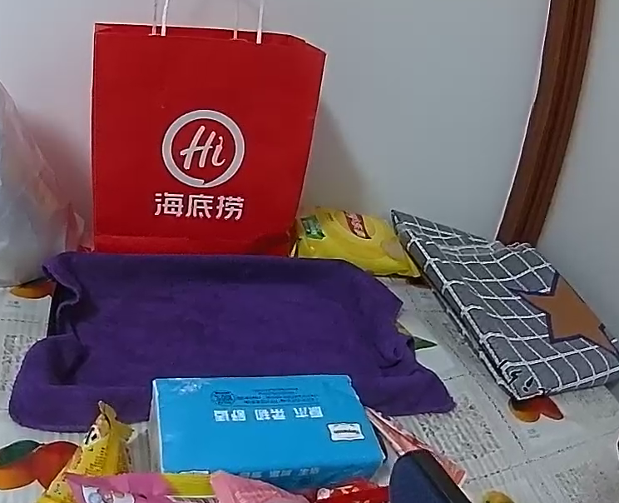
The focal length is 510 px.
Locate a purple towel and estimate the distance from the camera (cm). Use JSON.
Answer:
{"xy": [230, 332], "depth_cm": 49.7}

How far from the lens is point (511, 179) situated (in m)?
0.848

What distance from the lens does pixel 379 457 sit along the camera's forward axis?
0.336 m

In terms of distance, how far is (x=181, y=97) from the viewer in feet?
1.556

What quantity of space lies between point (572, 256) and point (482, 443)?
0.455 metres

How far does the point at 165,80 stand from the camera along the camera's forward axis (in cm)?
46.1

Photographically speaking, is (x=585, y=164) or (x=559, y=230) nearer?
(x=585, y=164)

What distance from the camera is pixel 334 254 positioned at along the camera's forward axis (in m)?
0.631

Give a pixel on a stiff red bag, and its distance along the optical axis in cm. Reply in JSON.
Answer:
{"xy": [205, 145], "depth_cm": 50.7}

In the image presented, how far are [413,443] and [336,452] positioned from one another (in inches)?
3.79

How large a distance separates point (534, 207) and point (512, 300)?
24.2 cm

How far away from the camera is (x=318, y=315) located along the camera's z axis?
55.4 centimetres

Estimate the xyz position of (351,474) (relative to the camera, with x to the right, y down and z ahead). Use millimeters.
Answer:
(35, 151, 332)

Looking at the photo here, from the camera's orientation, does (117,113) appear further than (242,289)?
No

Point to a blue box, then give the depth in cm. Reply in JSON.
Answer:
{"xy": [267, 433], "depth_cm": 32.4}

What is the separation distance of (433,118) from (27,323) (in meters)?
0.613

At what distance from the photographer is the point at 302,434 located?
33.2 cm

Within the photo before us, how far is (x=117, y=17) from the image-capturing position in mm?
525

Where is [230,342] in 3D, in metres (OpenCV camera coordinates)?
(-0.075, 0.088, 0.482)

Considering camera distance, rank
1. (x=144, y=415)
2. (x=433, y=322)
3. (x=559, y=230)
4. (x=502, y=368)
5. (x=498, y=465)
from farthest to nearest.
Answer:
(x=559, y=230)
(x=433, y=322)
(x=502, y=368)
(x=498, y=465)
(x=144, y=415)
